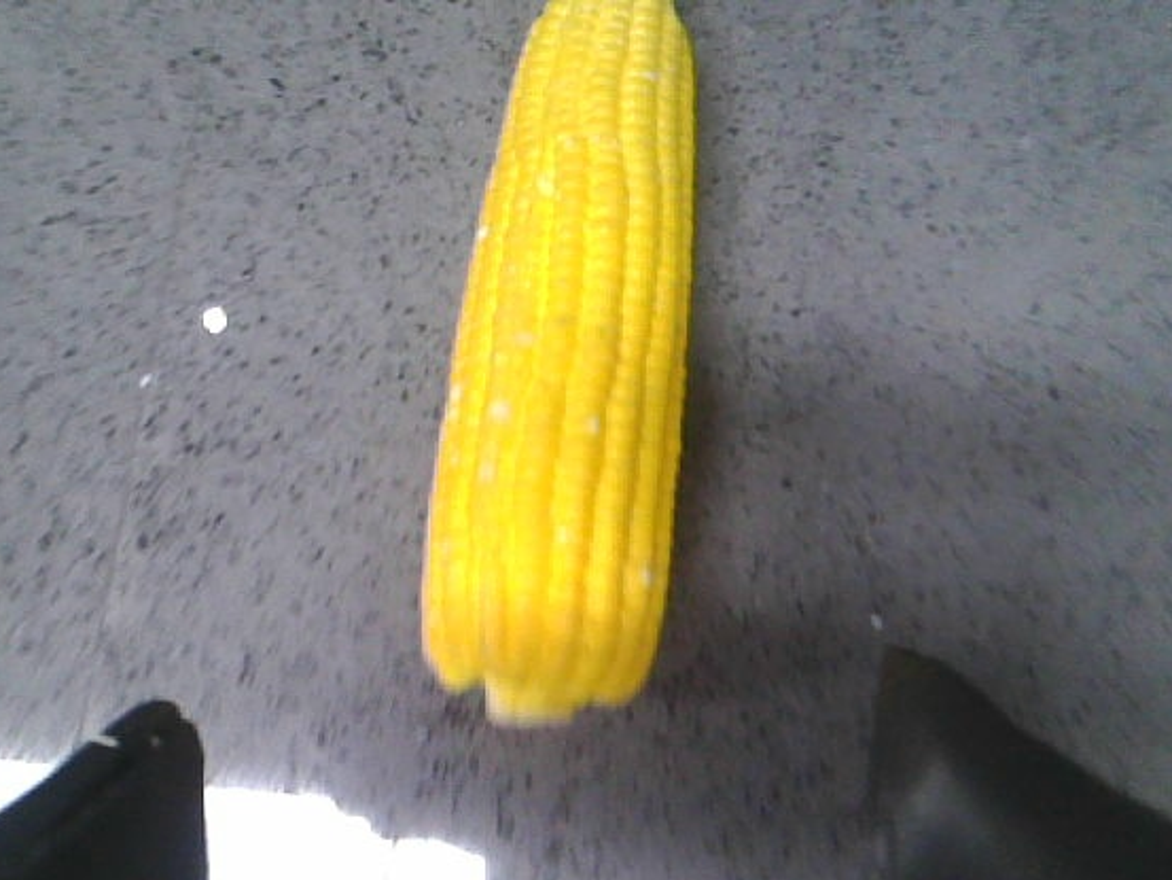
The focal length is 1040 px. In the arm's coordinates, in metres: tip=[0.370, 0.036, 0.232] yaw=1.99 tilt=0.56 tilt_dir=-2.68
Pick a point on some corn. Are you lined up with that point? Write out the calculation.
Corn: at (562, 425)
Spot straight below the gripper: (562, 735)
Gap right in the image ≈ 0.002 m
Gap up in the image ≈ 0.061 m
Image right, in the arm's axes = (cos(yaw), sin(yaw)) = (cos(1.99), sin(1.99)) = (-0.407, 0.913)
Image up, in the arm's axes = (-sin(yaw), cos(yaw)) = (-0.913, -0.407)
Move = gap right × image right + gap up × image up = 0.002 × (-0.407, 0.913) + 0.061 × (-0.913, -0.407) = (-0.057, -0.023) m
New position = tip + move = (0.370, 0.036) + (-0.057, -0.023) = (0.313, 0.013) m
Length of the move = √((-0.057)² + (-0.023)²) = 0.061 m
Lined up (within 0.02 m)? 0.061 ≥ 0.02, so no
